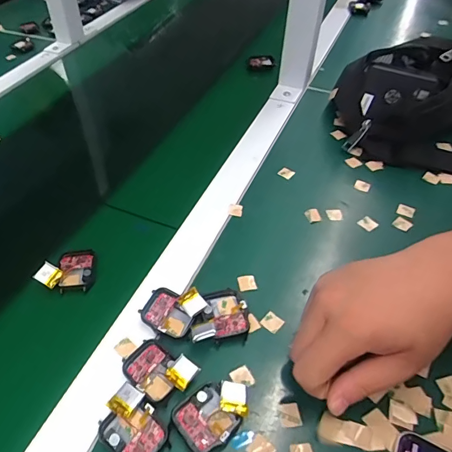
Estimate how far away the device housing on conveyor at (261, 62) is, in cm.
67.0
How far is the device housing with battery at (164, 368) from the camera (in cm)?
30.6
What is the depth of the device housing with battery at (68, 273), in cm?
38.1
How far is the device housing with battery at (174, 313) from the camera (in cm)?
34.3
